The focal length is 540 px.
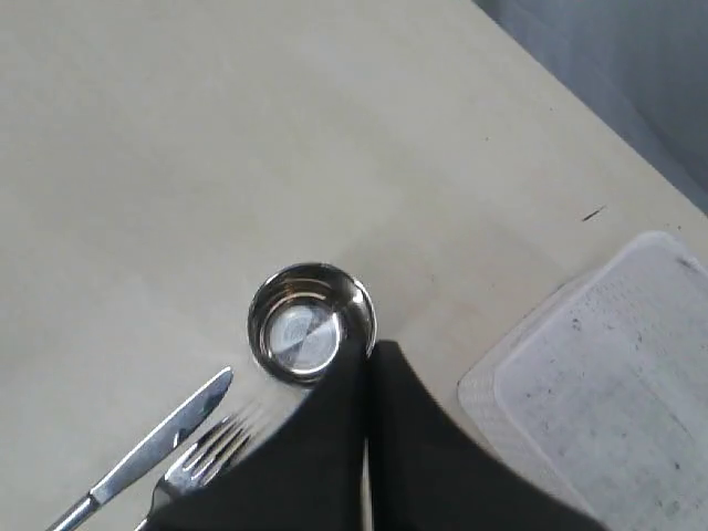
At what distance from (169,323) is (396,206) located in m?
0.170

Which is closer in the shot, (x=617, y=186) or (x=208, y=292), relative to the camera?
(x=208, y=292)

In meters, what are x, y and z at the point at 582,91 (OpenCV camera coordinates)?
(0.348, -0.232, 0.835)

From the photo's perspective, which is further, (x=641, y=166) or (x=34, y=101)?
(x=641, y=166)

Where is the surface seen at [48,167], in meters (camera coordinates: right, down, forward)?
(-0.198, -0.050, 0.357)

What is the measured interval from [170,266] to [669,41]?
681 millimetres

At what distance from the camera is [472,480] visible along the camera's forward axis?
0.216ft

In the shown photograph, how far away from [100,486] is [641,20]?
2.530 feet

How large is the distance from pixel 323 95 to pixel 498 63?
0.143 meters

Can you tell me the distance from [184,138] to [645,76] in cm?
65.8

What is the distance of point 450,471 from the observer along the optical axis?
0.224 ft

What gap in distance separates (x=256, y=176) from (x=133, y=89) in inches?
4.11

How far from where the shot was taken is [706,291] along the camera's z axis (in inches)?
15.74

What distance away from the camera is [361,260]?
0.371 meters

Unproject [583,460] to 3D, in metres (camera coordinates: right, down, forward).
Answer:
(0.149, 0.140, 0.356)

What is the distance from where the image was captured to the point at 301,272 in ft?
0.968

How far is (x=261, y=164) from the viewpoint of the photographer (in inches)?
14.93

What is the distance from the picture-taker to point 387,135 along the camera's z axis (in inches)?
15.73

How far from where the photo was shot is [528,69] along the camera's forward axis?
17.09 inches

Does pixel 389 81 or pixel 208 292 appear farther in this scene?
pixel 389 81

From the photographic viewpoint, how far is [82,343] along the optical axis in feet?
1.089
